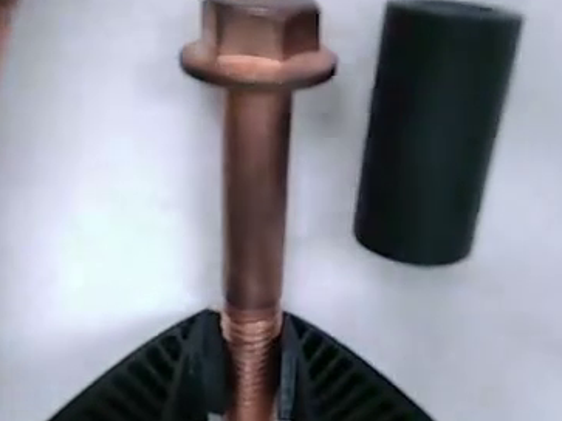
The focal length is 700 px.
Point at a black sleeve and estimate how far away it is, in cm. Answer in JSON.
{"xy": [435, 130], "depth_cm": 9.1}
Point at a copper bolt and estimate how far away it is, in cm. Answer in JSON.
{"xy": [256, 175], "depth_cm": 9.9}
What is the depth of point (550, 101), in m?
0.11
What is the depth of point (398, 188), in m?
0.10
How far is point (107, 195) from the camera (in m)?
0.11
